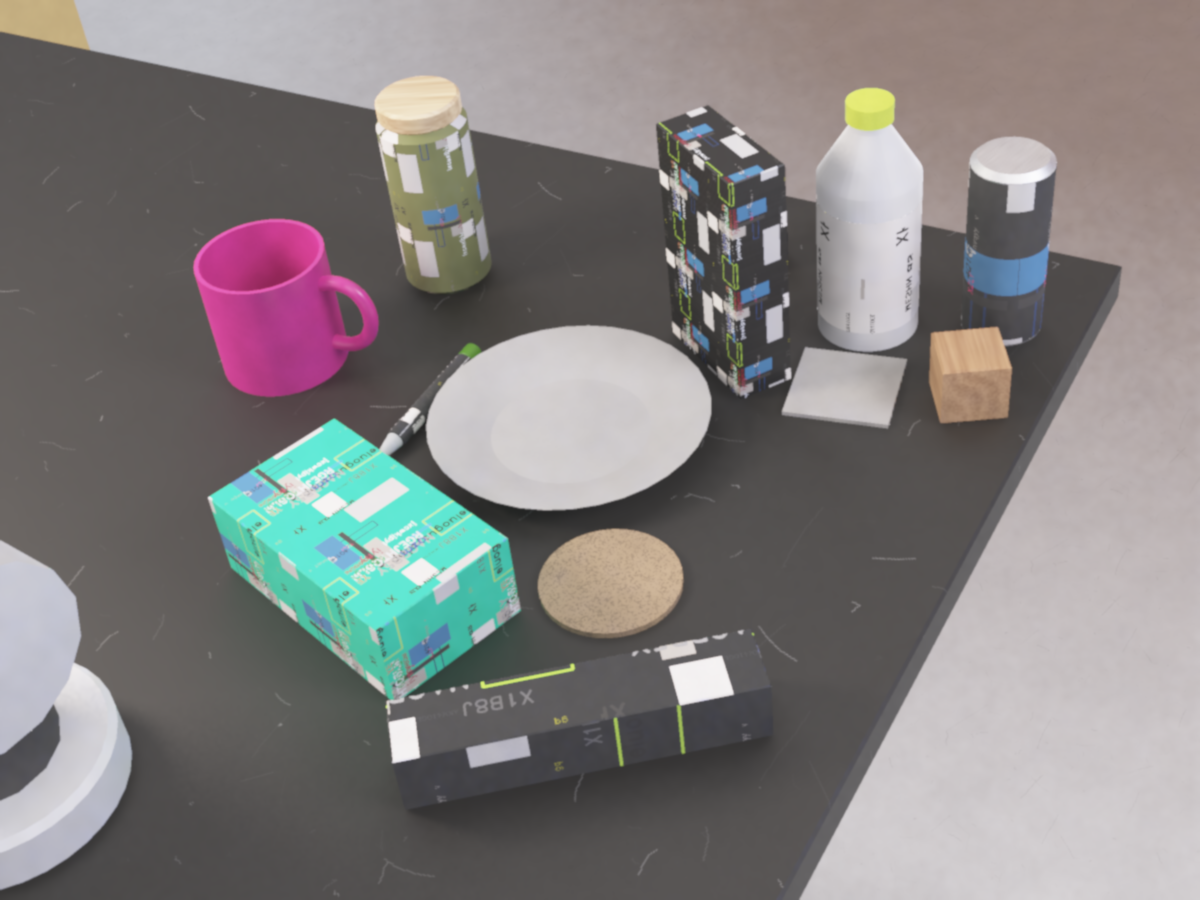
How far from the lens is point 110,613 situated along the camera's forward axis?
3.303ft

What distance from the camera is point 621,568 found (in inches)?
38.92

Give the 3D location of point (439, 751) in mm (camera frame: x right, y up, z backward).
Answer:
(-82, -153, -850)

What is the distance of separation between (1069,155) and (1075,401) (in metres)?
0.559

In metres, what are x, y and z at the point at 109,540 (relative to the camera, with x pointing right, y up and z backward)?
(-0.310, -0.057, -1.057)

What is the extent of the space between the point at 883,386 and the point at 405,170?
0.358m

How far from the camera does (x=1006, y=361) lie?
1039 millimetres

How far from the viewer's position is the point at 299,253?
3.849 ft

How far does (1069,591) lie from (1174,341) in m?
0.464

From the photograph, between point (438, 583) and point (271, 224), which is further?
point (271, 224)

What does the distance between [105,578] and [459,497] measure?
22.3 cm

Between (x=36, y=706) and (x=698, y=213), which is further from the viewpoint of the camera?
(x=698, y=213)

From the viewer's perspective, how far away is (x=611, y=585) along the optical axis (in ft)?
3.211

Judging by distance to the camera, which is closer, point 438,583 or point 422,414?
point 438,583

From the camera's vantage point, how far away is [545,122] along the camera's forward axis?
8.618ft

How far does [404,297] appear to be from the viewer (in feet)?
4.028

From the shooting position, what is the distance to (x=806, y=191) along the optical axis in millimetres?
2406
